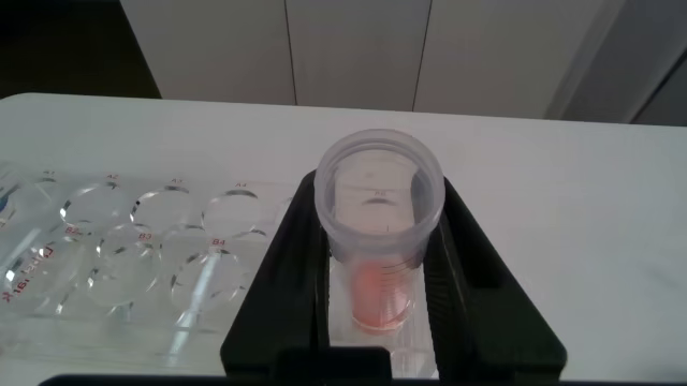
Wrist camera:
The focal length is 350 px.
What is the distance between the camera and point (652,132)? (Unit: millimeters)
I'd estimate 300 mm.
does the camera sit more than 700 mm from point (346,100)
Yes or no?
yes
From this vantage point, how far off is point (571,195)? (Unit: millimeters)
Approximately 256 mm.
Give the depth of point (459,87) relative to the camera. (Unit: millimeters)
972 mm, roughly.
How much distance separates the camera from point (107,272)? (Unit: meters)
0.218 m from the camera.
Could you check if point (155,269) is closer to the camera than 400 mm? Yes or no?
yes
